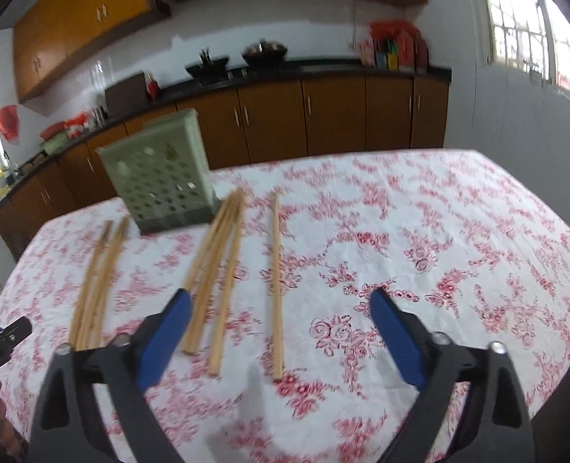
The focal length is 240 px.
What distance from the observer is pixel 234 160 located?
1422 millimetres

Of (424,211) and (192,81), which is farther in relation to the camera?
(192,81)

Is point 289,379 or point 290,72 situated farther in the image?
point 290,72

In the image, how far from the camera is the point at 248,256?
251 mm

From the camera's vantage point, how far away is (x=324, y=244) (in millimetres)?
252

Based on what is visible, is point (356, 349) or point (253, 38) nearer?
point (356, 349)

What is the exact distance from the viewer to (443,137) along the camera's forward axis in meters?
1.466

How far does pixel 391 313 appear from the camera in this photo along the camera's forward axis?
91mm

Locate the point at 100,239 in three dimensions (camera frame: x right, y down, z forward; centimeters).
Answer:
(-30.7, 1.5, 30.4)

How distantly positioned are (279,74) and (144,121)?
85.8cm

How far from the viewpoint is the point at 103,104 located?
1.352m

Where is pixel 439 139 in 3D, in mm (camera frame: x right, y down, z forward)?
(1233, -726, 1471)

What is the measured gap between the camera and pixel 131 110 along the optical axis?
1.301 m

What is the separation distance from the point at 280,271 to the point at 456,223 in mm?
239

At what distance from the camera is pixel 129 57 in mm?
1205

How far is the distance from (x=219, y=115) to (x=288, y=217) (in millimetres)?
1203

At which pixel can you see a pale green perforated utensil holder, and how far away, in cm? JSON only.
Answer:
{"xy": [160, 181], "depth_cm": 25.8}

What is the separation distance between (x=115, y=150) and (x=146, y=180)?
58 millimetres

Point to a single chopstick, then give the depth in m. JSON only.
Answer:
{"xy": [276, 285], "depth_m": 0.214}
